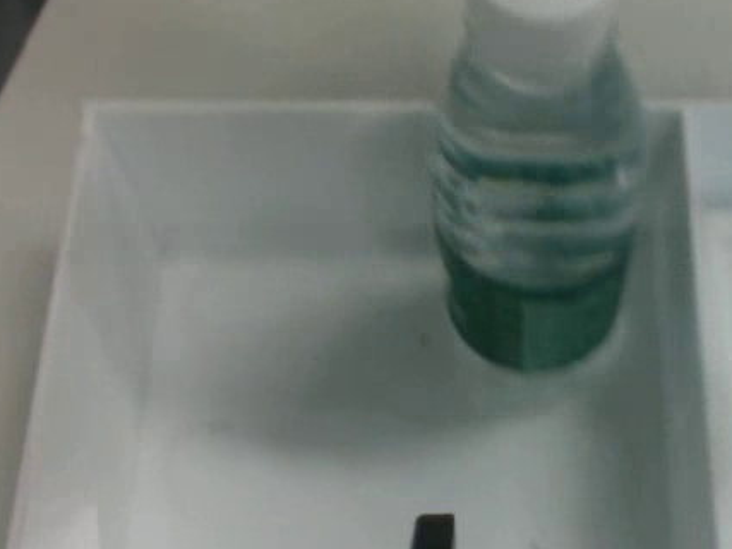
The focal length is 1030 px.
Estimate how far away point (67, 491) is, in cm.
32.3
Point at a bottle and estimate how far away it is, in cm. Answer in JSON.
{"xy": [537, 163], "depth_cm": 28.8}
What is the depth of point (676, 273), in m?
0.363
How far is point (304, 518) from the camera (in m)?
0.363
